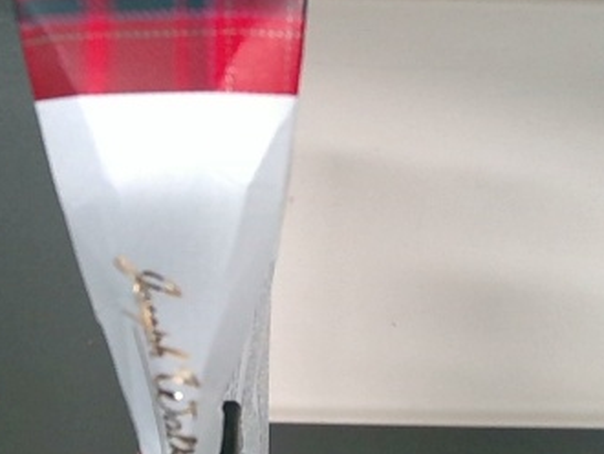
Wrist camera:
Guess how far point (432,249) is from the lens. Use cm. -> Point (432,249) sits about 44.3 centimeters away.
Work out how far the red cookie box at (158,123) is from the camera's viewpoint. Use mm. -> It's 113 millimeters away.
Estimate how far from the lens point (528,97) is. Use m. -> I'd estimate 0.436 meters.
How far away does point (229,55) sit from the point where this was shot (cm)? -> 11.3 centimeters, roughly.
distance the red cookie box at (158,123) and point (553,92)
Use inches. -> Looks like 14.7 inches.
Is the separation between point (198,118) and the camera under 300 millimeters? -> Yes
